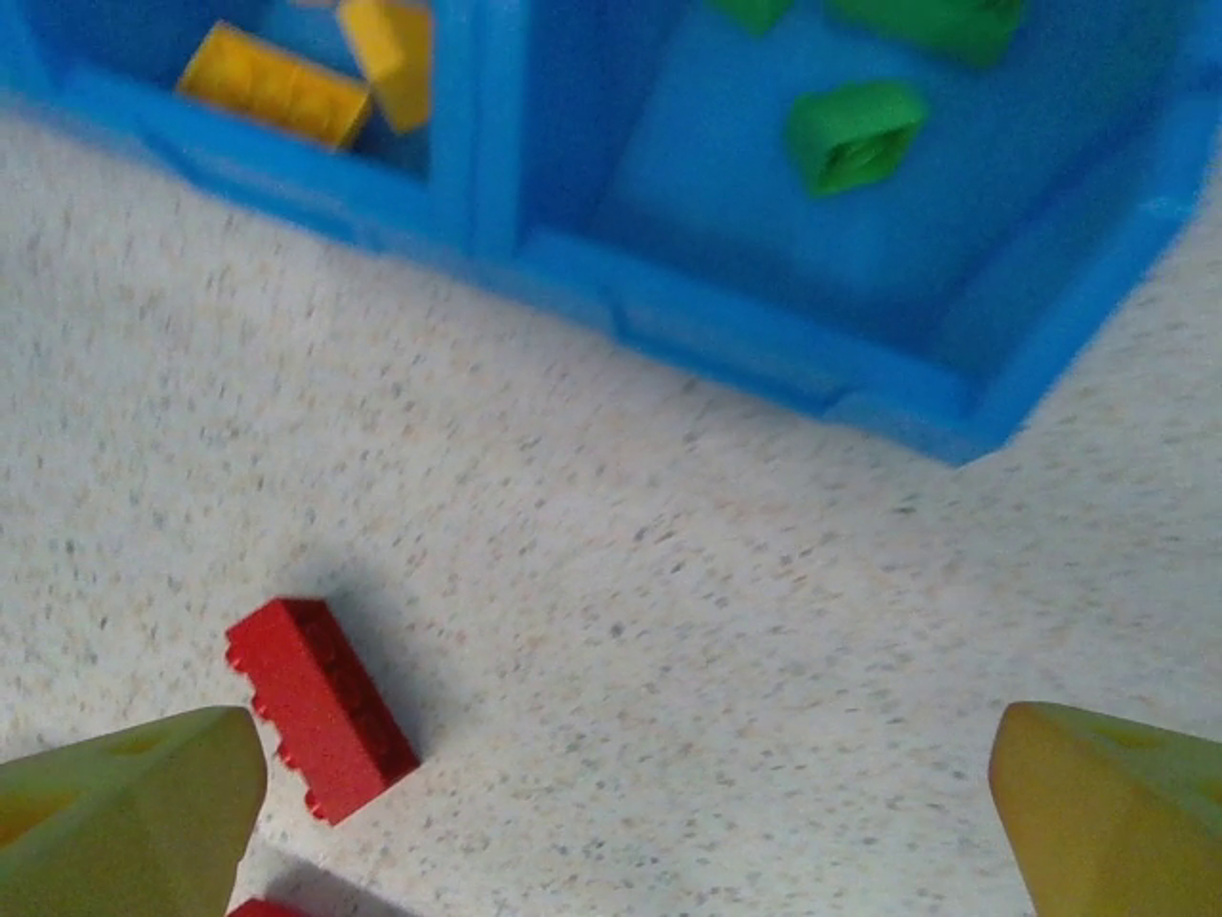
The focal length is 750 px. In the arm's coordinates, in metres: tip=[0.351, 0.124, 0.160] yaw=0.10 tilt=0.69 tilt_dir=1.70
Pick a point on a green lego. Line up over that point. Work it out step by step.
Green lego: at (850, 134)
Where the gripper would land: (635, 684)
Error right in the image ≈ 0.070 m
Error up in the image ≈ 0.169 m
Image right, in the arm's axes = (cos(yaw), sin(yaw)) = (cos(0.10), sin(0.10)) = (0.995, 0.100)
Image up, in the arm's axes = (-sin(yaw), cos(yaw)) = (-0.100, 0.995)
Move = error right × image right + error up × image up = 0.070 × (0.995, 0.100) + 0.169 × (-0.100, 0.995) = (0.053, 0.175) m
New position = tip + move = (0.351, 0.124) + (0.053, 0.175) = (0.404, 0.299) m
Distance to move = √(0.053² + 0.175²) = 0.183 m
Lined up already (within 0.02 m)? 0.183 ≥ 0.02, so no
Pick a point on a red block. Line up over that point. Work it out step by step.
Red block: at (316, 692)
Where the gripper would land: (635, 684)
Error right in the image ≈ -0.091 m
Error up in the image ≈ -0.001 m
Image right, in the arm's axes = (cos(yaw), sin(yaw)) = (cos(0.10), sin(0.10)) = (0.995, 0.100)
Image up, in the arm's axes = (-sin(yaw), cos(yaw)) = (-0.100, 0.995)
Move = error right × image right + error up × image up = -0.091 × (0.995, 0.100) + (-0.001) × (-0.100, 0.995) = (-0.090, -0.010) m
New position = tip + move = (0.351, 0.124) + (-0.090, -0.010) = (0.261, 0.114) m
Distance to move = √((-0.090)² + (-0.010)²) = 0.091 m
Lined up already (within 0.02 m)? 0.091 ≥ 0.02, so no
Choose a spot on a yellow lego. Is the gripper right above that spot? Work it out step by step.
Yellow lego: at (249, 77)
Where the gripper would land: (635, 684)
Error right in the image ≈ -0.131 m
Error up in the image ≈ 0.204 m
Image right, in the arm's axes = (cos(yaw), sin(yaw)) = (cos(0.10), sin(0.10)) = (0.995, 0.100)
Image up, in the arm's axes = (-sin(yaw), cos(yaw)) = (-0.100, 0.995)
Move = error right × image right + error up × image up = -0.131 × (0.995, 0.100) + 0.204 × (-0.100, 0.995) = (-0.151, 0.190) m
New position = tip + move = (0.351, 0.124) + (-0.151, 0.190) = (0.200, 0.314) m
Distance to move = √((-0.151)² + 0.190²) = 0.243 m
Lined up (within 0.02 m)? 0.243 ≥ 0.02, so no
